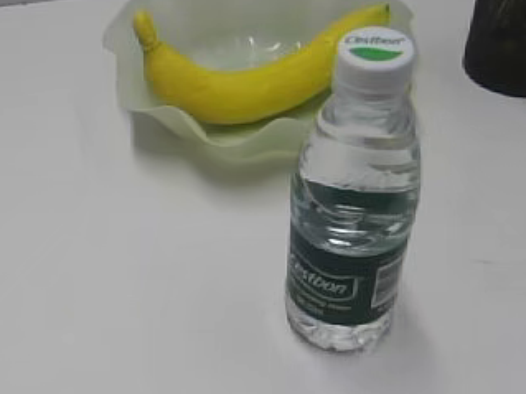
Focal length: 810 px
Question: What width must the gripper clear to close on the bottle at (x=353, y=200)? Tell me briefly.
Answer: Roughly 5.7 centimeters.

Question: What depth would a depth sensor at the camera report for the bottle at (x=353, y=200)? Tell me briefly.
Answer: 35.7 centimeters.

